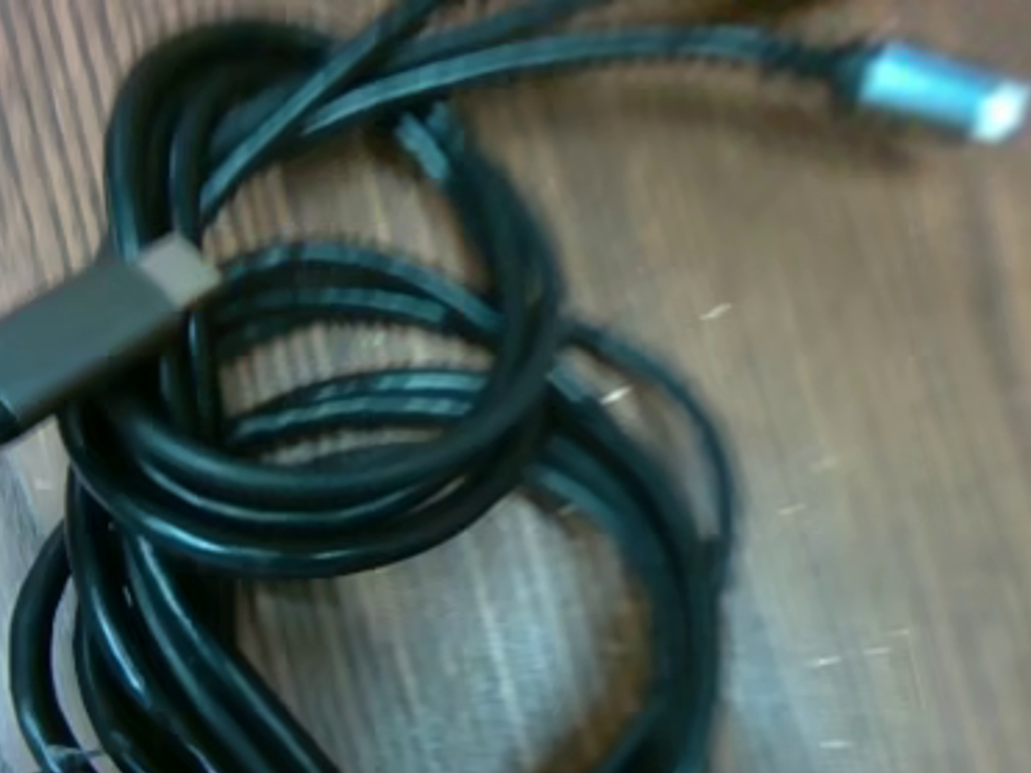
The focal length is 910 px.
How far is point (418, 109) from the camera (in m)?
0.137
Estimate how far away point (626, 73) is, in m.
0.153
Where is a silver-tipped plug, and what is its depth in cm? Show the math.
Position in the image: (901, 82)
Edges: (842, 63), (1026, 118)
Span in pixels = √((1026 − 842)² + (118 − 63)²) = 192 px
True span ≈ 3.2 cm
Depth = focal length × true span / span in pixels = 910 × 3.2 / 192 = 15.2 cm
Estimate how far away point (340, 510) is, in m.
0.109
